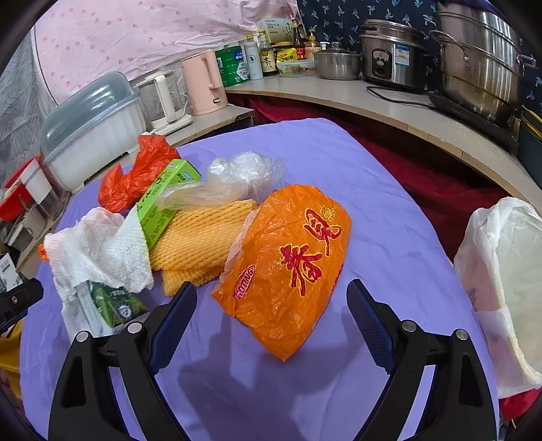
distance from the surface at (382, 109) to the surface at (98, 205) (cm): 61.2
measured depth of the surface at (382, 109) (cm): 34.8
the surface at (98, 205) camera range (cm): 30.4
